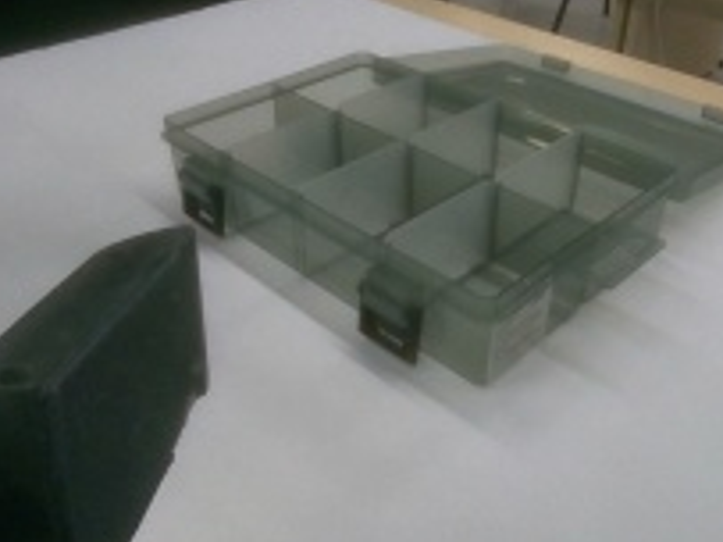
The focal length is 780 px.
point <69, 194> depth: 39 centimetres
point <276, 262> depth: 34 centimetres
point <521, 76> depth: 49 centimetres
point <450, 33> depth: 58 centimetres
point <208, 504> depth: 24 centimetres
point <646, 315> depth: 31 centimetres
